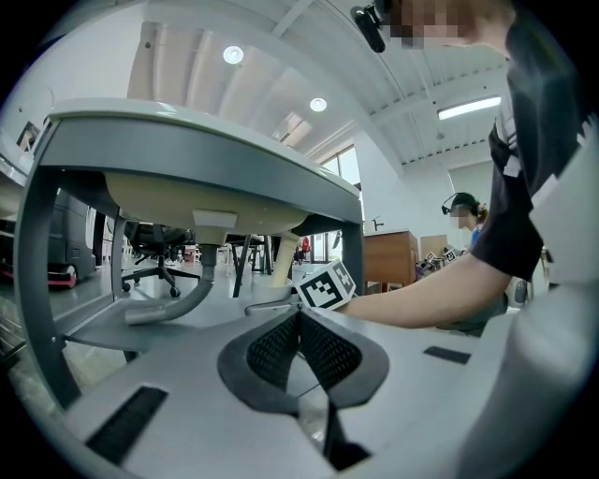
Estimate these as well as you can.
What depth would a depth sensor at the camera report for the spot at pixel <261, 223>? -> Roughly 0.32 metres.
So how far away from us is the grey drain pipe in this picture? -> Roughly 0.24 metres.
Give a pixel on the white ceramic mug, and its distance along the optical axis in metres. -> I can't spot any white ceramic mug.
